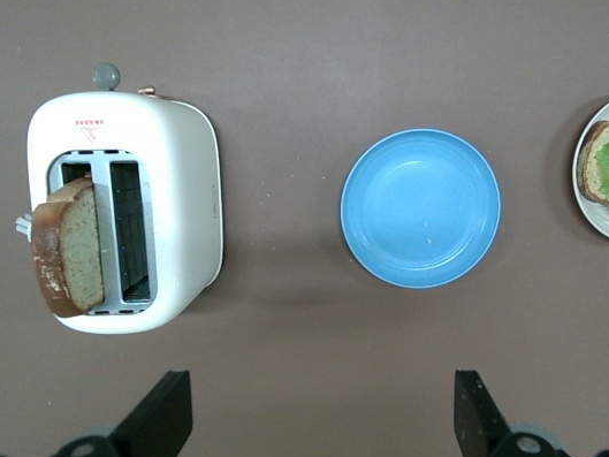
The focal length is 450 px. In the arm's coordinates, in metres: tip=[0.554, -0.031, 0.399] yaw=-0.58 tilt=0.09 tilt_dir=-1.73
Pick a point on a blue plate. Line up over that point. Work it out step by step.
Blue plate: pixel (421, 193)
Spot straight below the gripper: (332, 205)
Offset right in the picture ≈ 0.113 m
Offset up in the picture ≈ 0.012 m
Picture right, in the arm's axes = (cos(yaw), sin(yaw)) = (cos(-0.58), sin(-0.58)) = (0.836, -0.548)
Picture up, in the arm's axes = (-sin(yaw), cos(yaw)) = (0.548, 0.836)
Move = offset right × picture right + offset up × picture up = 0.113 × (0.836, -0.548) + 0.012 × (0.548, 0.836) = (0.101, -0.052) m
Goal = tip + move = (0.554, -0.031) + (0.101, -0.052) = (0.655, -0.083) m
Distance to move = √(0.101² + (-0.052)²) = 0.114 m
Lined up before moving (within 0.02 m)? 0.114 ≥ 0.02, so no
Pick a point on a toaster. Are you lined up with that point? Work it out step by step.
Toaster: pixel (145, 145)
Spot straight below the gripper: (332, 205)
Offset right in the picture ≈ -0.160 m
Offset up in the picture ≈ 0.083 m
Picture right, in the arm's axes = (cos(yaw), sin(yaw)) = (cos(-0.58), sin(-0.58)) = (0.836, -0.548)
Picture up, in the arm's axes = (-sin(yaw), cos(yaw)) = (0.548, 0.836)
Move = offset right × picture right + offset up × picture up = -0.160 × (0.836, -0.548) + 0.083 × (0.548, 0.836) = (-0.088, 0.157) m
Goal = tip + move = (0.554, -0.031) + (-0.088, 0.157) = (0.466, 0.126) m
Distance to move = √((-0.088)² + 0.157²) = 0.180 m
Lined up (within 0.02 m)? 0.180 ≥ 0.02, so no
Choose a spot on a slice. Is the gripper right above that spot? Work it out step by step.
Slice: pixel (66, 249)
Spot straight below the gripper: (332, 205)
Offset right in the picture ≈ -0.208 m
Offset up in the picture ≈ 0.005 m, ignoring height (the point only appears below the landing spot because of the viewpoint)
Picture right, in the arm's axes = (cos(yaw), sin(yaw)) = (cos(-0.58), sin(-0.58)) = (0.836, -0.548)
Picture up, in the arm's axes = (-sin(yaw), cos(yaw)) = (0.548, 0.836)
Move = offset right × picture right + offset up × picture up = -0.208 × (0.836, -0.548) + 0.005 × (0.548, 0.836) = (-0.171, 0.118) m
Goal = tip + move = (0.554, -0.031) + (-0.171, 0.118) = (0.383, 0.087) m
Distance to move = √((-0.171)² + 0.118²) = 0.208 m
Lined up (within 0.02 m)? 0.208 ≥ 0.02, so no
